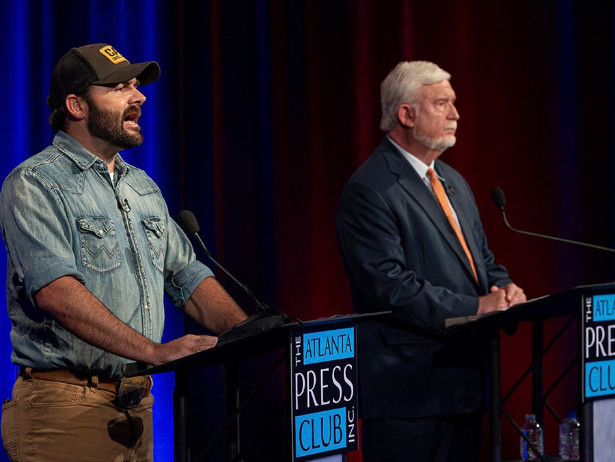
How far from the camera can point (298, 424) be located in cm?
419

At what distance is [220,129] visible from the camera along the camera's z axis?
802 centimetres

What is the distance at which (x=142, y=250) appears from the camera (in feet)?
15.7

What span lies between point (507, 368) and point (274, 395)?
146 cm

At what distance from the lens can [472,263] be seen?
247 inches

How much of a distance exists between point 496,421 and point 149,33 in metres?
2.50

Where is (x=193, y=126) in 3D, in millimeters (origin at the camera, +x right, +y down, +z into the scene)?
(-460, -420, 7985)

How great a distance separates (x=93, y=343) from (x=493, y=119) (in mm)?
5280

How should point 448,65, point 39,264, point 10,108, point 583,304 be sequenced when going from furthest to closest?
point 448,65
point 10,108
point 583,304
point 39,264

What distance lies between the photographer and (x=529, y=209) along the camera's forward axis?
30.5 ft

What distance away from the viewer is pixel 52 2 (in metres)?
7.54

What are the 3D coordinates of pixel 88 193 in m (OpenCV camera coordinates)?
(-0.51, -0.09, 4.66)

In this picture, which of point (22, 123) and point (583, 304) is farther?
point (22, 123)

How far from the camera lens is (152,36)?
777 cm

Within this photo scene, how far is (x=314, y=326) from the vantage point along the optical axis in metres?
4.27

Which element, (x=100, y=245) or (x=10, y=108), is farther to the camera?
(x=10, y=108)

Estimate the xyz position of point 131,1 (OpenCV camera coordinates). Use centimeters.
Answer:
(-69, -89, 774)

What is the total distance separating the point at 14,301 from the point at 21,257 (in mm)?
201

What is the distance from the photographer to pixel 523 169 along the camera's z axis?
930 centimetres

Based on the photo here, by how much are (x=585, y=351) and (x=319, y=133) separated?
3.43 m

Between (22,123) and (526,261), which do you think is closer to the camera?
(22,123)

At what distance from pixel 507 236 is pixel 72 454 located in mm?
5014

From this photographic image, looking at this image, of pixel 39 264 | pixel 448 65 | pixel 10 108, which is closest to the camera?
pixel 39 264
